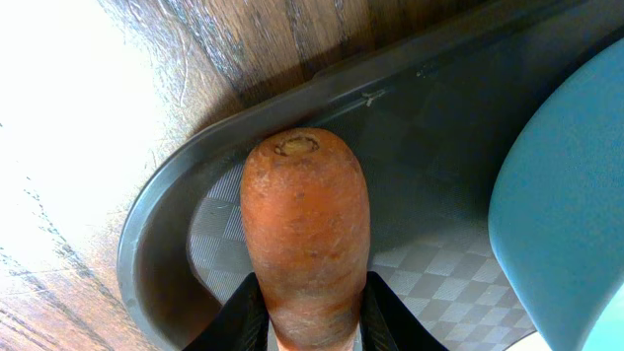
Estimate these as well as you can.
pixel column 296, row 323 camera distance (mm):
79
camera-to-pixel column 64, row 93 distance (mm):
66
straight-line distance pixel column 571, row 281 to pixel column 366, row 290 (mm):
46
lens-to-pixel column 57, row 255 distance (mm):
85
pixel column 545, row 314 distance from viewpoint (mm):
79
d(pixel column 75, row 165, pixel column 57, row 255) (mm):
29
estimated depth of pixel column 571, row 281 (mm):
70
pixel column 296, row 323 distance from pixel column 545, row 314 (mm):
62
